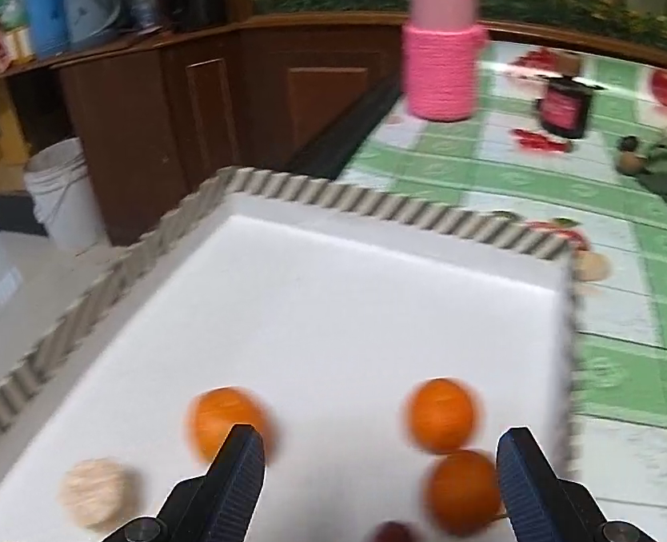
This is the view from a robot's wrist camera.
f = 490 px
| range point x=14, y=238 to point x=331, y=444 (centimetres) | 225.7 |
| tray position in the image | x=385, y=214 |
